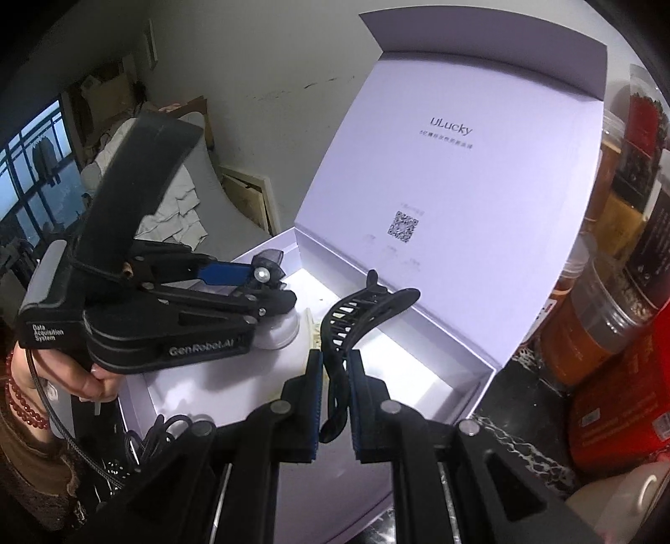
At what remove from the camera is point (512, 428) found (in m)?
0.153

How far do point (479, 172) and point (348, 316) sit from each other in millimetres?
132

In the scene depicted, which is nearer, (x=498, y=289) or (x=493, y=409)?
(x=498, y=289)

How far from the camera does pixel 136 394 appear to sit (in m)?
0.167

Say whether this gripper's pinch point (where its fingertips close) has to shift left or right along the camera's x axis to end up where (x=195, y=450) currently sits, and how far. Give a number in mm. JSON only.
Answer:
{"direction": "left", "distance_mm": 39}

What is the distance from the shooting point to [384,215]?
19.0 centimetres

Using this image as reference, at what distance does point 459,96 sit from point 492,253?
0.129m

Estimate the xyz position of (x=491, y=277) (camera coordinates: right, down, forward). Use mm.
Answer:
(96, -7, 135)

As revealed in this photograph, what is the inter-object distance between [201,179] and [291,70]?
478 millimetres

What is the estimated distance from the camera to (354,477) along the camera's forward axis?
0.147 metres

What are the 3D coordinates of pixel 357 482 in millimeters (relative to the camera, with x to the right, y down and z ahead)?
(17, 136, 144)

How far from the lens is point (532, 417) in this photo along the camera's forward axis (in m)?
0.154

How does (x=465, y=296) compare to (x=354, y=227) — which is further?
(x=354, y=227)

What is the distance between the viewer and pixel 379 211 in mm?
192

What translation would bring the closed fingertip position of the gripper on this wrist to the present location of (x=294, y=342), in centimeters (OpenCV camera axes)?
(-3.6, 1.2, 9.8)

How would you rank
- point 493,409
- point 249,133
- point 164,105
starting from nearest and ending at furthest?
1. point 493,409
2. point 249,133
3. point 164,105

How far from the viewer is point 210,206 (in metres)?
0.753

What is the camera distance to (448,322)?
0.152 meters

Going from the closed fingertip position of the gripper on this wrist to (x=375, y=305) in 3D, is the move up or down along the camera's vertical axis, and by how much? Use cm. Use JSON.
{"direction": "up", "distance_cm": 2.7}

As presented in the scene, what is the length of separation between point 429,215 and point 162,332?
17.1 cm

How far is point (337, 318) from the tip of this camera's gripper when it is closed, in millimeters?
27

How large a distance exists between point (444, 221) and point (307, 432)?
151mm

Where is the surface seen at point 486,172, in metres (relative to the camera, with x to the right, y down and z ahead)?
(0.104, -0.079, 0.138)

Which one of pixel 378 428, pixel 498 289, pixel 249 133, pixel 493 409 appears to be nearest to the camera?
pixel 378 428

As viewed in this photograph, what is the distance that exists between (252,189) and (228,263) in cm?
72.0

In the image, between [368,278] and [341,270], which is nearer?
[368,278]

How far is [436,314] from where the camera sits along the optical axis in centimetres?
15.7
